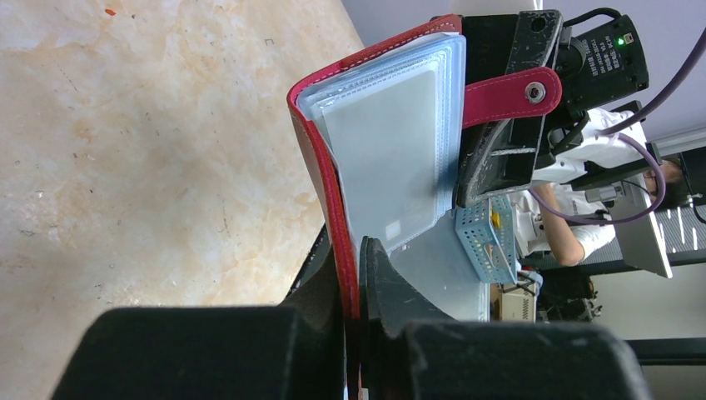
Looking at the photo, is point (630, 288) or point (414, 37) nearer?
point (414, 37)

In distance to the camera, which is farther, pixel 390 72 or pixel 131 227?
pixel 131 227

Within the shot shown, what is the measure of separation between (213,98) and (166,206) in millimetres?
117

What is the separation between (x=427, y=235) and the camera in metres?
0.69

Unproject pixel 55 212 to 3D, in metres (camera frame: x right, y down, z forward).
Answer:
(-0.178, 0.007, 0.208)

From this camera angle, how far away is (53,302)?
0.650 ft

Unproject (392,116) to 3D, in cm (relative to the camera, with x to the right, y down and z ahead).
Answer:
(1.3, -3.2, 13.9)

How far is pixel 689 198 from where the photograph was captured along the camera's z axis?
763 millimetres

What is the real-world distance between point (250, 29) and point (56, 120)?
0.776 ft

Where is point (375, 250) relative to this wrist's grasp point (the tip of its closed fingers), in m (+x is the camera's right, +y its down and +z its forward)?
(0.006, -0.001, -0.015)

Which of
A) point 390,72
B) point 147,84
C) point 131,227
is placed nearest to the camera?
point 390,72

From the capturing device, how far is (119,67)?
0.26 m

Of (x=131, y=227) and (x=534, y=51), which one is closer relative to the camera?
(x=534, y=51)

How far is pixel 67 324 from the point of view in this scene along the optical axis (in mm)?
201

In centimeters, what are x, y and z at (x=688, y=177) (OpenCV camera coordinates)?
(70.3, -4.9, 76.0)

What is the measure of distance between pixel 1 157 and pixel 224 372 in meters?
0.25

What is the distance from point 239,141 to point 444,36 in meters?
0.25

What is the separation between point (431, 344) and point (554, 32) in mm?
217

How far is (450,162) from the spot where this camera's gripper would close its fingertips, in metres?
0.07

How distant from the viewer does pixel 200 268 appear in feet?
0.91

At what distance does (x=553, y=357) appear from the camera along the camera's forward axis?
3.2 cm

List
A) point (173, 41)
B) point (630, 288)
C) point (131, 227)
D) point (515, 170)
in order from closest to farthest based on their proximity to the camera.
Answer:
point (515, 170) → point (131, 227) → point (173, 41) → point (630, 288)

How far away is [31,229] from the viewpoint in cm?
19.7

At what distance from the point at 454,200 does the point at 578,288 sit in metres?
5.63

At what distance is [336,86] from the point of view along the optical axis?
0.12 metres

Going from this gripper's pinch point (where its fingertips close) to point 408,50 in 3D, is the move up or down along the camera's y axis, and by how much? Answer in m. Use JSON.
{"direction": "up", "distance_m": 0.074}

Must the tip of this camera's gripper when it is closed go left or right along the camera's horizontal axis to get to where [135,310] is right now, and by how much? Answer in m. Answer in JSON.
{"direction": "left", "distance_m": 0.022}
